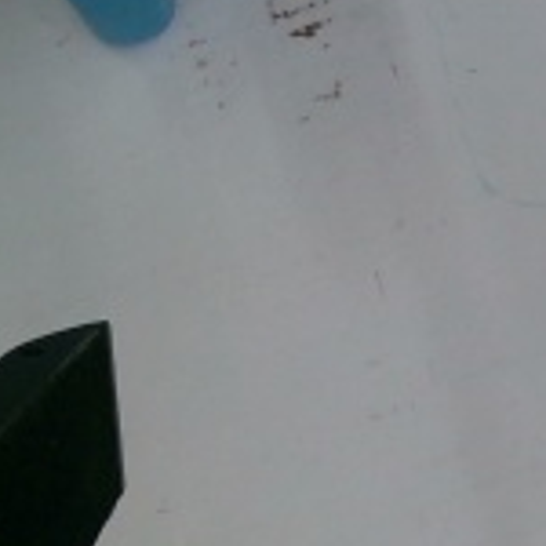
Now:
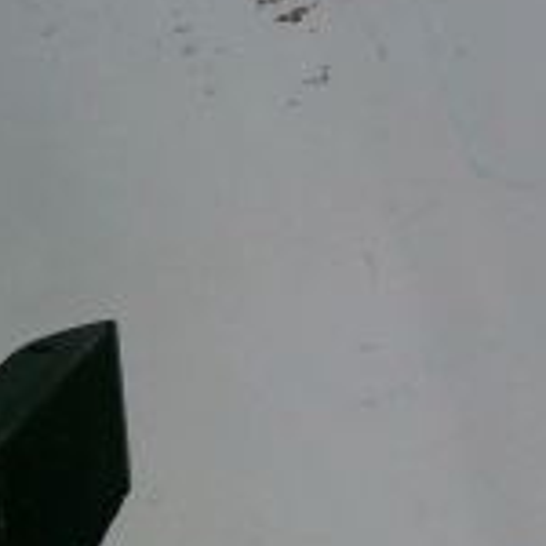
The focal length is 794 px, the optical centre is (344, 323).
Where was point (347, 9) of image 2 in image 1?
[361, 25]
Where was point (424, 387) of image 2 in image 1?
[429, 402]
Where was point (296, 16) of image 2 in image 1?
[310, 31]
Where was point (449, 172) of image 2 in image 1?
[458, 190]
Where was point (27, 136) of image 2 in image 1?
[39, 146]
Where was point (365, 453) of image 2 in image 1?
[370, 466]
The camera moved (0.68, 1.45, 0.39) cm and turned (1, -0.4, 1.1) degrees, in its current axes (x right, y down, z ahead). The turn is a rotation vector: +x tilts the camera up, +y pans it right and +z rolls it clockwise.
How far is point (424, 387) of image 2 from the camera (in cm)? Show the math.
Match in image 1: (429, 402)
Lens distortion: small
Corrected for the turn = (429, 402) rotated by (-1, 0.4, -1.1) degrees = (436, 414)
Parallax in y = 414 - 387 = 27 px
Pixels from centre = 414 - 323 = 91 px
Depth = (focal length * move down - pixels from centre * move ahead) / parallax = (794 * 1.45 - 91 * 0.39) / 27 = (1151.3 - 35.49) / 27 = 1115.81 / 27 = 41.3 cm
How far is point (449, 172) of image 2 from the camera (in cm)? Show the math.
Match in image 1: (458, 190)
Lens distortion: small
Corrected for the turn = (458, 190) rotated by (-1, 0.4, -1.1) degrees = (461, 202)
Parallax in y = 202 - 172 = 30 px
Pixels from centre = 202 - 323 = -121 px
Depth = (focal length * move down - pixels from centre * move ahead) / parallax = (794 * 1.45 - (-121) * 0.39) / 30 = (1151.3 - (-47.19)) / 30 = 1198.49 / 30 = 39.9 cm
